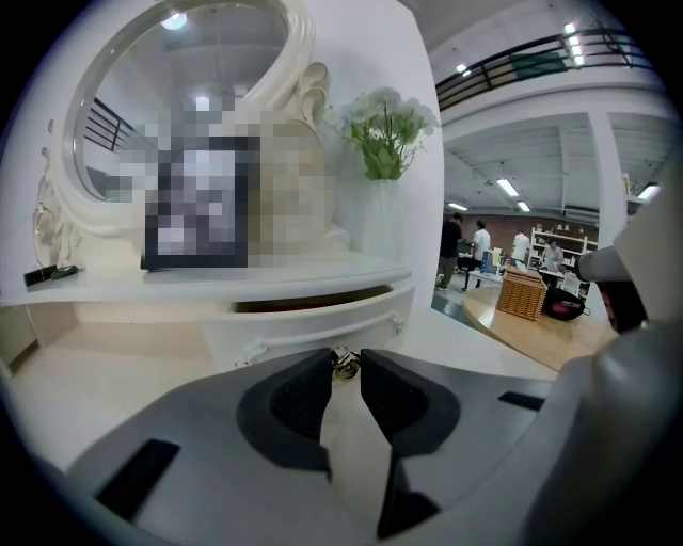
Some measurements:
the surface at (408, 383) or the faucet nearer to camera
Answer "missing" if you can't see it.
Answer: missing
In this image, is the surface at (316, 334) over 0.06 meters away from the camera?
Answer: yes
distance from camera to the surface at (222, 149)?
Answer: 0.129 meters
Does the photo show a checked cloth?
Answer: no
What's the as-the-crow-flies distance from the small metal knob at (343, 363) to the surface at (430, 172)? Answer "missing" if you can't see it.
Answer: 0.463 meters
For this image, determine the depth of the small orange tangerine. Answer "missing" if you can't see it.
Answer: missing
